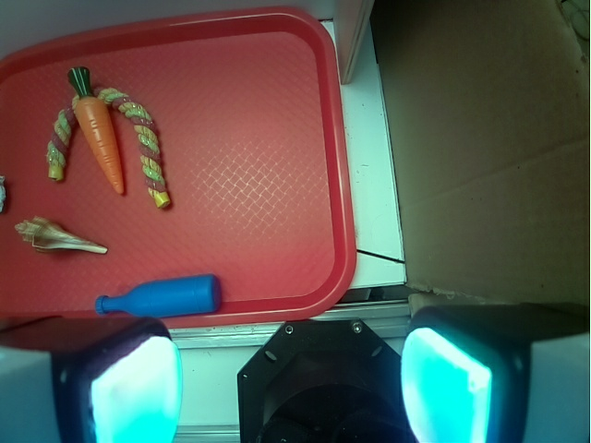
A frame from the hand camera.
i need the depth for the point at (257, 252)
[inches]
11.3 inches
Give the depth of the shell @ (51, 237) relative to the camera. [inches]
10.7 inches
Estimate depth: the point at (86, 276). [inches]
11.4 inches
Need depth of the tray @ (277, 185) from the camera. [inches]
11.4 inches
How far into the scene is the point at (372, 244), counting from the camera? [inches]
11.2 inches
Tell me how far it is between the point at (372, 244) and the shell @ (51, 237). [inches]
11.8 inches
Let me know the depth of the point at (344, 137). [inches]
11.3 inches
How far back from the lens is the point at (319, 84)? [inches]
11.7 inches
